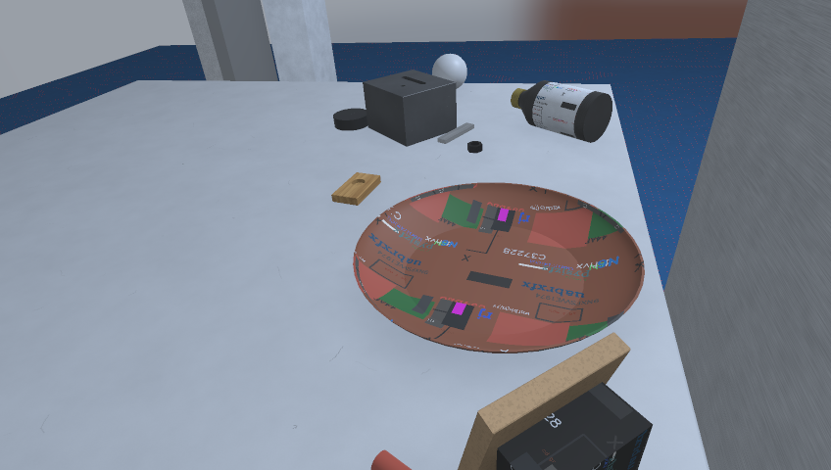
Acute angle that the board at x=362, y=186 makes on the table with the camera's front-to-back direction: 25 deg
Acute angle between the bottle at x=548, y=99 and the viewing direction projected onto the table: 37 deg
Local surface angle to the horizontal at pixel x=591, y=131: 90 deg
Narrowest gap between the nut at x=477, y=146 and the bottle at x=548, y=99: 92 mm
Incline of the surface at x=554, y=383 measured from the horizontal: 14 deg
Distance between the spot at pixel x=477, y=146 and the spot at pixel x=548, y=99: 124 mm
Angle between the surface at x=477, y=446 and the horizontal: 90 deg
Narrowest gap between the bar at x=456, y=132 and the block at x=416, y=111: 5 mm
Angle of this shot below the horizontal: 33 deg
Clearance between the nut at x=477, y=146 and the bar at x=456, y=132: 39 mm
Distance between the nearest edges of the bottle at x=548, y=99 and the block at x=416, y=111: 90 mm
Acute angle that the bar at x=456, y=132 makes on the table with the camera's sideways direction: 50 deg
